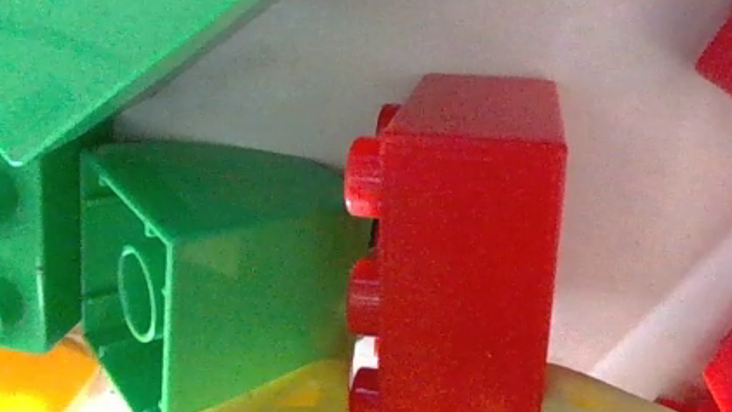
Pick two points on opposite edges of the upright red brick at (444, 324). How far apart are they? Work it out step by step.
Real span ≈ 2.2 cm
Edge pixels: (350, 324), (550, 324)
Span in the image = 550 - 350 = 200 px
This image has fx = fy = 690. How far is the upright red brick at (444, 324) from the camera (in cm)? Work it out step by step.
Distance from the camera = focal length × real span / span in the image = 690 × 2.2 / 200 = 7.6 cm
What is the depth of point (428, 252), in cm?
7.2
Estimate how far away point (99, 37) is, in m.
0.07
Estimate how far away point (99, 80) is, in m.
0.07
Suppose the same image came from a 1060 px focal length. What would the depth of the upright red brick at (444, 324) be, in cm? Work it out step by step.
Distance from the camera = focal length × real span / span in the image = 1060 × 2.2 / 200 = 11.7 cm
